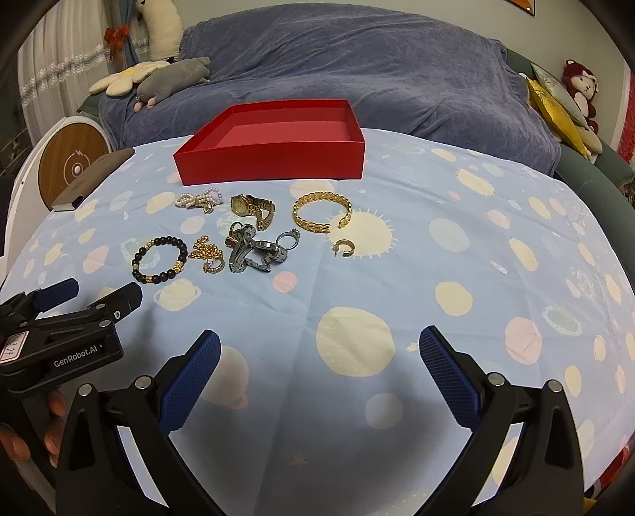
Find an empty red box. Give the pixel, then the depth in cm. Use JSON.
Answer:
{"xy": [274, 158], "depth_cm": 26.5}

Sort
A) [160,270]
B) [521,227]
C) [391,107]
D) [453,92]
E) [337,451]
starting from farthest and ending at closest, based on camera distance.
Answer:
[453,92], [391,107], [521,227], [160,270], [337,451]

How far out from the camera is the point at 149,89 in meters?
0.751

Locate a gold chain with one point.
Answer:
(204, 249)

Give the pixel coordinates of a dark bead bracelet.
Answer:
(160, 258)

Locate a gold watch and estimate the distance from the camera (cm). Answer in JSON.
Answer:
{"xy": [251, 208], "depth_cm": 24.0}

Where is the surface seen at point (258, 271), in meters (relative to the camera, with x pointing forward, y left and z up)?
(0.197, 0.049, -0.011)

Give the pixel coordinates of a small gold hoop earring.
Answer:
(343,247)

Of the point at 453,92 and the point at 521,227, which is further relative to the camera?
the point at 453,92

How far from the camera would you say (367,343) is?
15.5cm

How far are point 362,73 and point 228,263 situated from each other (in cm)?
112.6

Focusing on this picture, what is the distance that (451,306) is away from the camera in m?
0.171

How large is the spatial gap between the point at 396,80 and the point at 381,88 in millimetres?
224

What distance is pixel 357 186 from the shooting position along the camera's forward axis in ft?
0.909

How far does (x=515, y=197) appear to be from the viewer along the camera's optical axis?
284 millimetres

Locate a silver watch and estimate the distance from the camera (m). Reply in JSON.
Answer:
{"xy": [256, 254], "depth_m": 0.208}

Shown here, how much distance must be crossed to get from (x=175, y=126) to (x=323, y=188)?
36.46 inches

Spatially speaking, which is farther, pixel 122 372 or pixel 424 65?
pixel 424 65

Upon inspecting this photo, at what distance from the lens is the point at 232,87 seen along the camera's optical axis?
812mm

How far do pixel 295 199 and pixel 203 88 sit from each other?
3.546ft

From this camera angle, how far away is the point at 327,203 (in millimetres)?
256

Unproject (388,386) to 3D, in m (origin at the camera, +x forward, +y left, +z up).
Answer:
(0.134, -0.045, -0.080)

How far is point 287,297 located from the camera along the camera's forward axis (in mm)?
180
